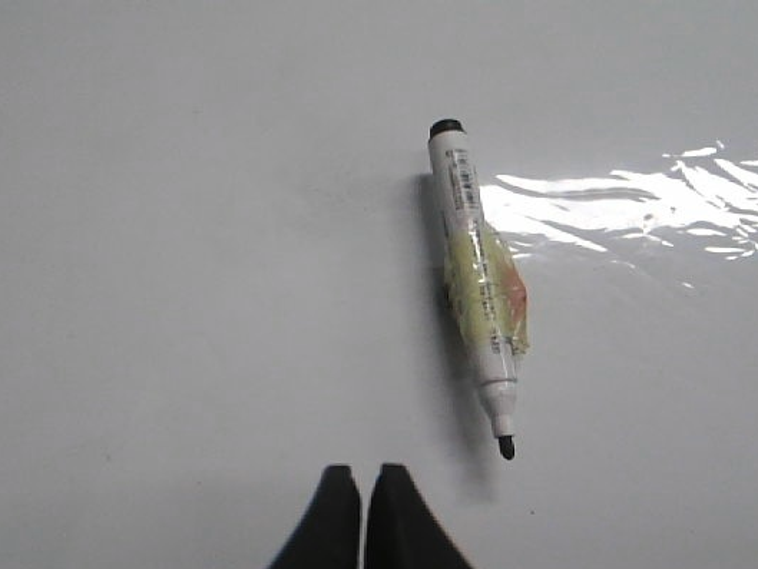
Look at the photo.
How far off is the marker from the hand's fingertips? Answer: about 145mm
